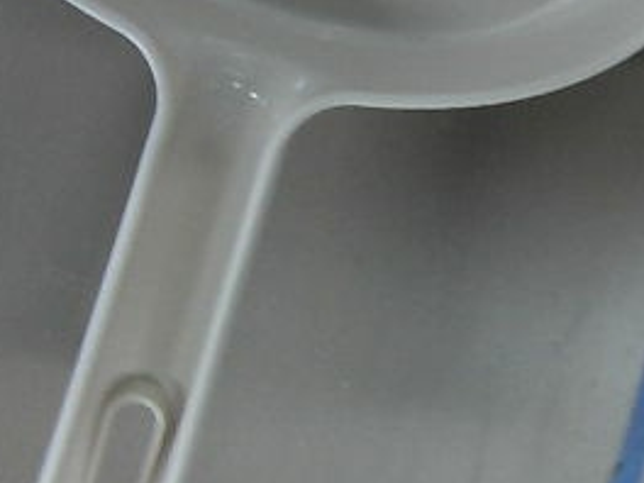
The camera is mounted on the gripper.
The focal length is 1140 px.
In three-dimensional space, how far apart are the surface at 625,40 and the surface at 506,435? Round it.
The distance from the surface at 625,40 to the surface at 506,435 is 14 centimetres.
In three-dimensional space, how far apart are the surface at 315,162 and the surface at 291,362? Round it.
The distance from the surface at 315,162 to the surface at 291,362 is 6 centimetres.
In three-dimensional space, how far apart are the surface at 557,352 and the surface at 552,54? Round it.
The distance from the surface at 557,352 to the surface at 552,54 is 10 centimetres.
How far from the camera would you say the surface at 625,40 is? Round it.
From the lens, the surface at 625,40 is about 27 centimetres away.
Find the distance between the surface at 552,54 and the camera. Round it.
The distance from the camera to the surface at 552,54 is 29 centimetres.
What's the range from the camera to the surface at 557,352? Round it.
The photo places the surface at 557,352 at a depth of 35 centimetres.
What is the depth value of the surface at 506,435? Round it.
From where the picture was taken, the surface at 506,435 is about 36 centimetres away.
